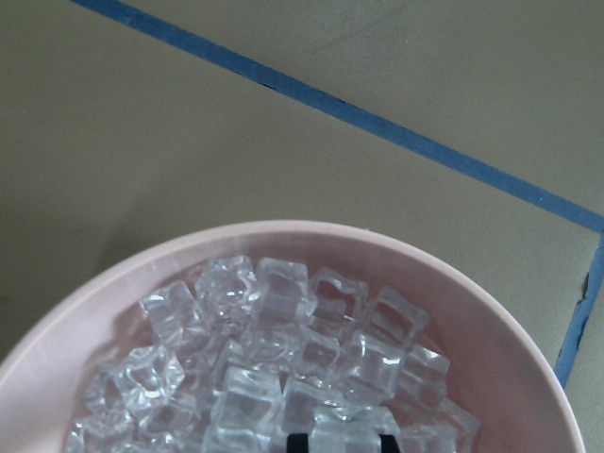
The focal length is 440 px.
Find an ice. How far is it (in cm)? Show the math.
Location: (341, 296)
Opposite edges: (321, 333), (343, 278)
Span in the image = √((343 − 321)² + (333 − 278)²) = 59 px
Physical span ≈ 2.5 cm
Distance = focal length × physical span / span in the image = 440 × 2.5 / 59 = 18.6 cm
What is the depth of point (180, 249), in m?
0.129
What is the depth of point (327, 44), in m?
0.234
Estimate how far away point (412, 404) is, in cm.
18.4
